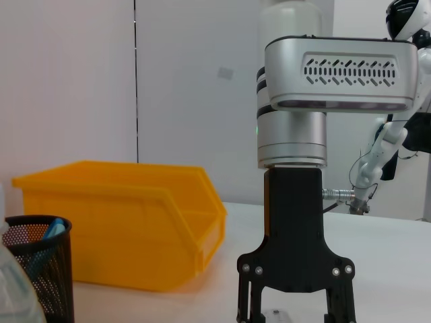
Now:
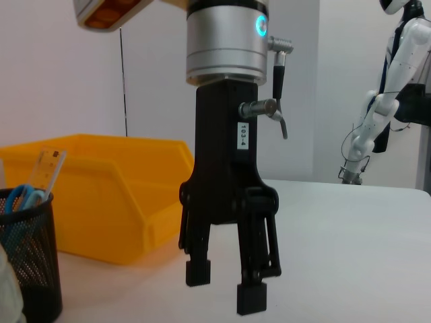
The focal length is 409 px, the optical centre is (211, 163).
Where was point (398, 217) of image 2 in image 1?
[412, 251]
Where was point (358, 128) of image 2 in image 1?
[366, 155]
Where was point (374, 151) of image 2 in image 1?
[382, 178]
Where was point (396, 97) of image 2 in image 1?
[404, 126]
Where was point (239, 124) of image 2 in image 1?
moved
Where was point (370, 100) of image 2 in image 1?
[378, 128]
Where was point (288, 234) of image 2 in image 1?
hidden
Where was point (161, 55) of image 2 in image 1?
[175, 81]
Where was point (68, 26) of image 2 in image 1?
[86, 52]
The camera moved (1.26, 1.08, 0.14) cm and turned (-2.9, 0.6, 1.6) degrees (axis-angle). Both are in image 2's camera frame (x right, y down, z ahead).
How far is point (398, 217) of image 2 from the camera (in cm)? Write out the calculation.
Match in image 1: (412, 251)
Lens distortion: small
Corrected for the turn = (412, 251) rotated by (2.9, -0.6, -1.6) degrees = (407, 224)
Shift in x = 407 - 398 = 9 px, too small to triangulate
Depth by eye ~ 58.2 cm
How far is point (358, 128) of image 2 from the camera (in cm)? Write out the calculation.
Match in image 1: (366, 155)
Lens distortion: small
Corrected for the turn = (366, 155) rotated by (2.9, -0.6, -1.6) degrees = (361, 130)
Shift in x = 361 - 358 = 3 px, too small to triangulate
Depth by eye ~ 197.5 cm
